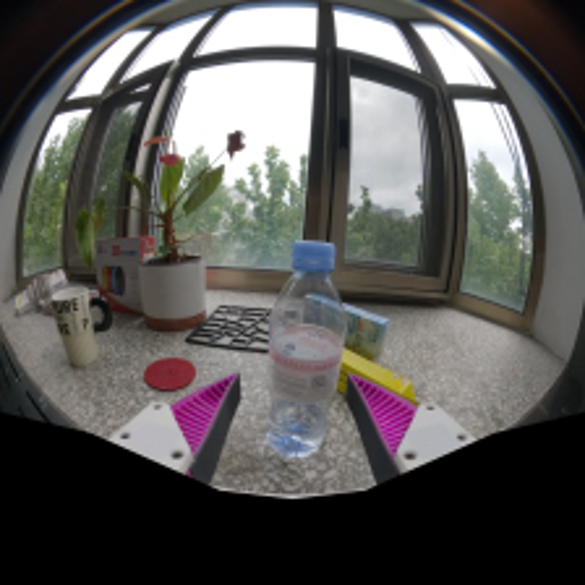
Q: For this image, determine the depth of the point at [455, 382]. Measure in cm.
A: The point at [455, 382] sits about 31.7cm away.
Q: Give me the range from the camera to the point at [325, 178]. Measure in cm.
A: 67.2cm or so.
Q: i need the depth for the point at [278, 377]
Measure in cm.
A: 16.9cm.
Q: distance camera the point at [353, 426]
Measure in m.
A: It's roughly 0.245m from the lens.
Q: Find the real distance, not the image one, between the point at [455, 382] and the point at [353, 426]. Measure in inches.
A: I'd say 9.4in.
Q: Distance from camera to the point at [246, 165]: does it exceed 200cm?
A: no
